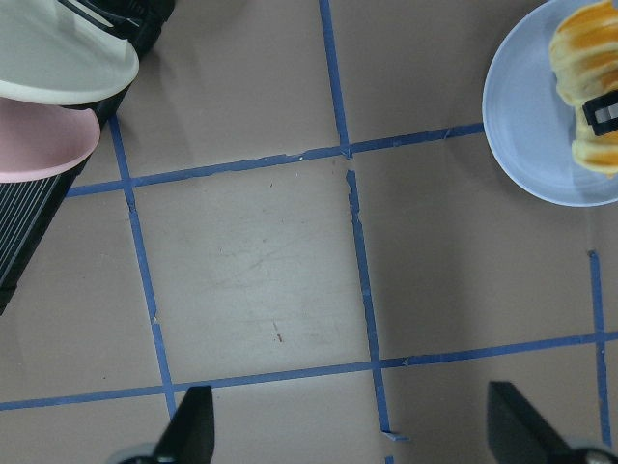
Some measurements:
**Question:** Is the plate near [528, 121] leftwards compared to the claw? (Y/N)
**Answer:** N

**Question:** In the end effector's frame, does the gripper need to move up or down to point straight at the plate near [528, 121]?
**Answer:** Move up.

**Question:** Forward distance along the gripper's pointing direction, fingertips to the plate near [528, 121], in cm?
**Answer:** 30.5cm more.

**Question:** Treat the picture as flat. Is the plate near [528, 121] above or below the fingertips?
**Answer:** The plate near [528, 121] appears above the fingertips in the picture.

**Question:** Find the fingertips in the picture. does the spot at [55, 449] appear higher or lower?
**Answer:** The spot at [55, 449] is lower in the picture.

